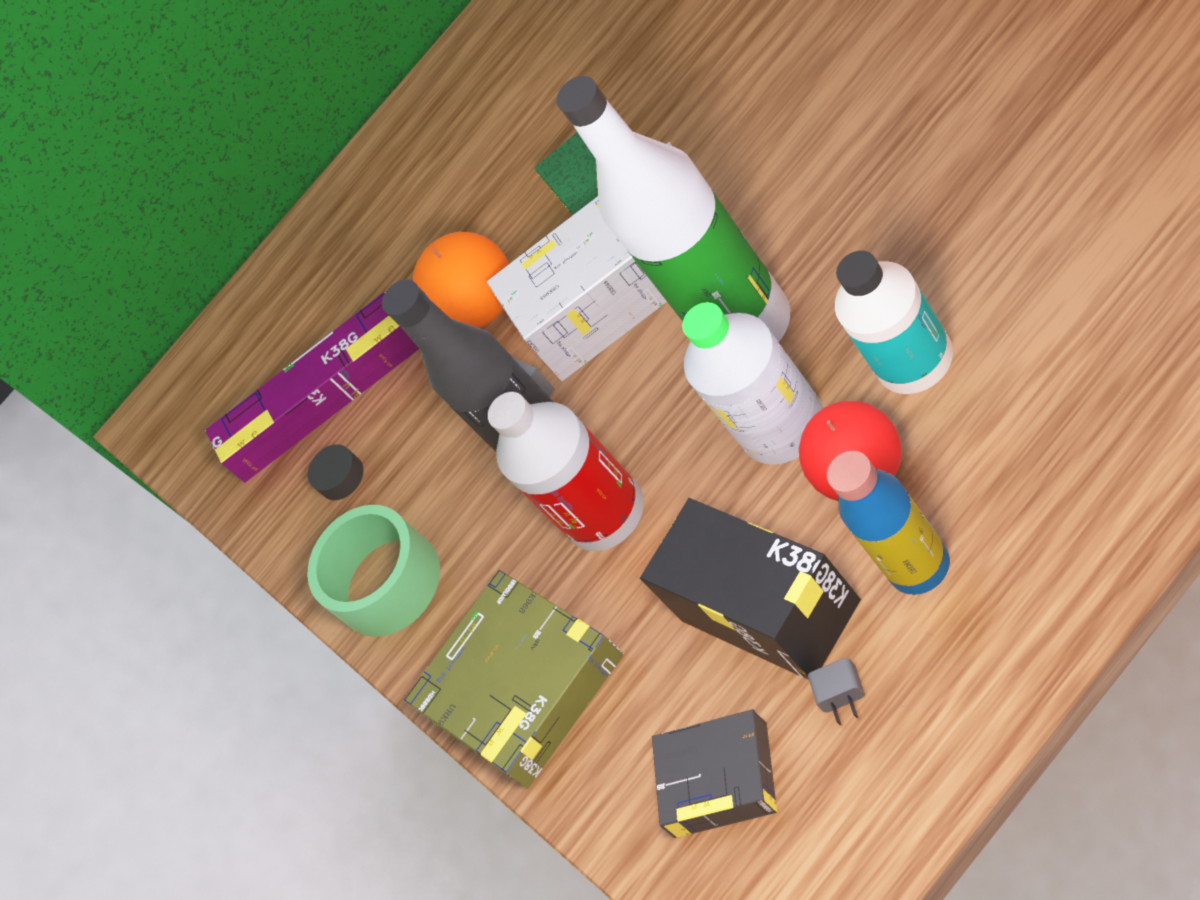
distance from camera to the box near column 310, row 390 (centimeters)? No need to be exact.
182 centimetres.
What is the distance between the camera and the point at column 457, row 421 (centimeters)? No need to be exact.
178 centimetres.
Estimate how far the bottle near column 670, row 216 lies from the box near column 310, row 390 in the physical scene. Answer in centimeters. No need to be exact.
43 centimetres.
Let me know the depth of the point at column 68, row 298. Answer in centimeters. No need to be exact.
191 centimetres.
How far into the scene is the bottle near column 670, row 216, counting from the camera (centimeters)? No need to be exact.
153 centimetres.
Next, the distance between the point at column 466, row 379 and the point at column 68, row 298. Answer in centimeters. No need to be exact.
49 centimetres.
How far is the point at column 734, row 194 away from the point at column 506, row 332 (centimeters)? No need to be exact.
22 centimetres.
